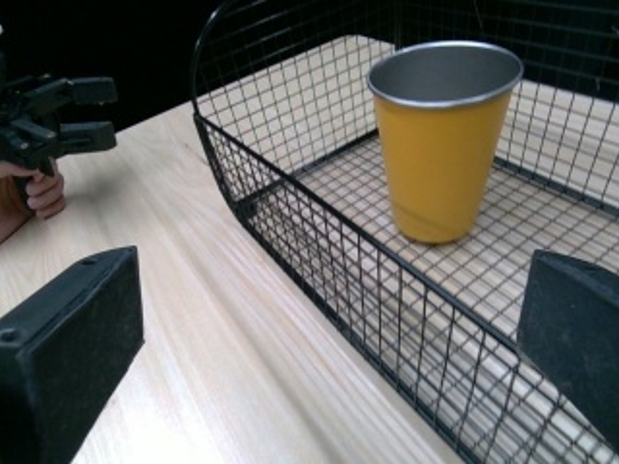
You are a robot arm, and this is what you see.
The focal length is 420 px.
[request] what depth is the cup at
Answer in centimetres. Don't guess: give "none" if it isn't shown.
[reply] Around 23.6 centimeters.
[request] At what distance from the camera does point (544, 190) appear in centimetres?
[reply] Around 33.5 centimeters.
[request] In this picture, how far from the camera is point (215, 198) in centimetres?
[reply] Around 39.8 centimeters.
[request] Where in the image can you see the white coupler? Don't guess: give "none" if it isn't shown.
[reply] none
